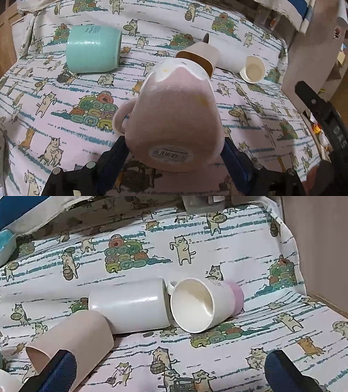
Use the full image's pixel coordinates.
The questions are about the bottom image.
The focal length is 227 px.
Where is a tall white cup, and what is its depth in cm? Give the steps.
Pixel: (131, 304)
Endpoints: (99, 312), (168, 301)
Size in pixels = sqrt((168 - 99)^2 + (312 - 301)^2) = 70 px
Physical size ≈ 10.0 cm
Distance from the camera = focal length * physical size / size in pixels = 227 * 10.0 / 70 = 32.4 cm
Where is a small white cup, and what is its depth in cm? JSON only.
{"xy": [201, 304], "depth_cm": 36.2}
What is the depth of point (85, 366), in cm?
25.3
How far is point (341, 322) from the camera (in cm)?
25.1
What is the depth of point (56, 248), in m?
0.375
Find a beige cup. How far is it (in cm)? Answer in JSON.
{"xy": [76, 343], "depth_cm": 24.6}
